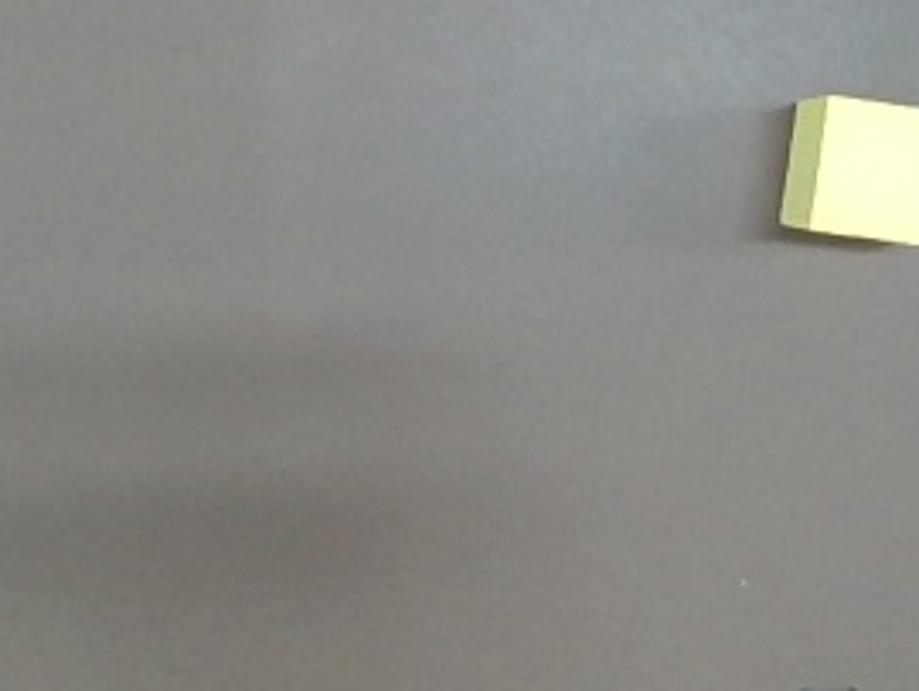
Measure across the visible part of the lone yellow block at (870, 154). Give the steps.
True size ≈ 6.3 cm
Opposite edges: (859, 240), (878, 101)
Size in pixels = √((878 − 859)² + (240 − 101)²) = 140 px
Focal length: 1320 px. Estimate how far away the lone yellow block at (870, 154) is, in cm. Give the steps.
Depth = focal length × true size ÷ size in pixels = 1320 × 6.3 ÷ 140 = 59.4 cm
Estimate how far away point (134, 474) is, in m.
0.658
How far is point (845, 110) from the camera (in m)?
0.590
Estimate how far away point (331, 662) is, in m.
0.667
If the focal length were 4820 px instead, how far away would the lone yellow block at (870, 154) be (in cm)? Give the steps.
Depth = focal length × true size ÷ size in pixels = 4820 × 6.3 ÷ 140 = 216.9 cm
